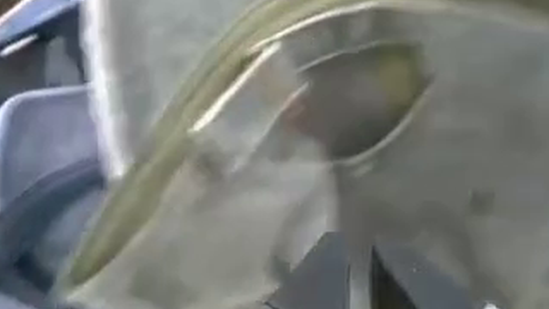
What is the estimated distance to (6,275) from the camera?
0.398 meters

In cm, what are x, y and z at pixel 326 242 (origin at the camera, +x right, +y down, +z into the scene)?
(0.9, 1.6, 9.9)

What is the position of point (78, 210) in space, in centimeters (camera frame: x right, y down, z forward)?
(-15.4, 4.4, 45.2)

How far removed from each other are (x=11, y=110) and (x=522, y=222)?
1.380ft

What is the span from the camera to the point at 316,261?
0.089 metres

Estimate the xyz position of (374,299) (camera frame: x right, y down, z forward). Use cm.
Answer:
(1.8, 2.6, 9.8)

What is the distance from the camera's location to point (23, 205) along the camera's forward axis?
41.7 centimetres

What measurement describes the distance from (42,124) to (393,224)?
39.7 cm

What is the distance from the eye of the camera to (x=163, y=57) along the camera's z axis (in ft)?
0.628

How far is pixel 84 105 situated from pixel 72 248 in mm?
121

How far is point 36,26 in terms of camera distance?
498 millimetres

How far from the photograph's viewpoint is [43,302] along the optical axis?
0.411 metres

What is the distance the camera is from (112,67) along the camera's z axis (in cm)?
18.5

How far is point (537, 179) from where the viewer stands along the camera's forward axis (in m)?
0.125

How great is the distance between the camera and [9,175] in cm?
42.7

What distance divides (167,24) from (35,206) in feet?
0.925

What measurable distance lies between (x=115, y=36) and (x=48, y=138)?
1.001ft

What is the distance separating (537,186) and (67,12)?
45.7 cm
